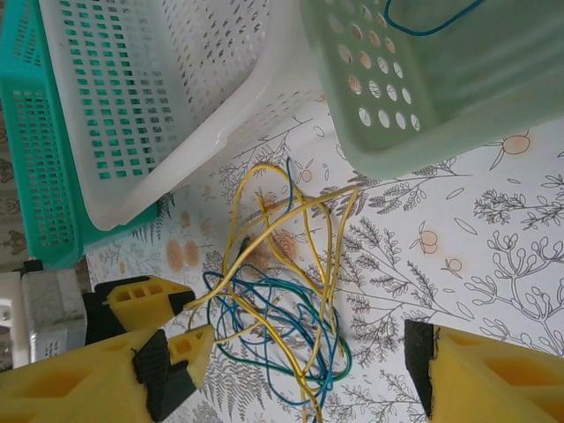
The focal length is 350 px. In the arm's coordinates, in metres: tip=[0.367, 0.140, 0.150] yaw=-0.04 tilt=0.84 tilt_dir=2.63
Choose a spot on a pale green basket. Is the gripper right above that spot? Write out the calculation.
Pale green basket: pixel (414, 101)
Going straight down, the gripper lands at: (460, 257)
Gap right in the picture ≈ -0.019 m
Gap up in the picture ≈ 0.085 m
Picture right, in the arm's axes = (cos(yaw), sin(yaw)) = (cos(-0.04), sin(-0.04)) = (0.999, -0.040)
Picture up, in the arm's axes = (-sin(yaw), cos(yaw)) = (0.040, 0.999)
Move = gap right × picture right + gap up × picture up = -0.019 × (0.999, -0.040) + 0.085 × (0.040, 0.999) = (-0.016, 0.086) m
New position = tip + move = (0.367, 0.140) + (-0.016, 0.086) = (0.351, 0.226) m
Distance to move = √((-0.016)² + 0.086²) = 0.087 m
Lined up (within 0.02 m)? 0.087 ≥ 0.02, so no
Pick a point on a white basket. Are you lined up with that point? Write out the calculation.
White basket: pixel (167, 83)
Going straight down, the gripper lands at: (460, 257)
Gap right in the picture ≈ -0.280 m
Gap up in the picture ≈ 0.147 m
Picture right, in the arm's axes = (cos(yaw), sin(yaw)) = (cos(-0.04), sin(-0.04)) = (0.999, -0.040)
Picture up, in the arm's axes = (-sin(yaw), cos(yaw)) = (0.040, 0.999)
Move = gap right × picture right + gap up × picture up = -0.280 × (0.999, -0.040) + 0.147 × (0.040, 0.999) = (-0.274, 0.158) m
New position = tip + move = (0.367, 0.140) + (-0.274, 0.158) = (0.093, 0.298) m
Distance to move = √((-0.274)² + 0.158²) = 0.316 m
Lined up (within 0.02 m)? 0.316 ≥ 0.02, so no
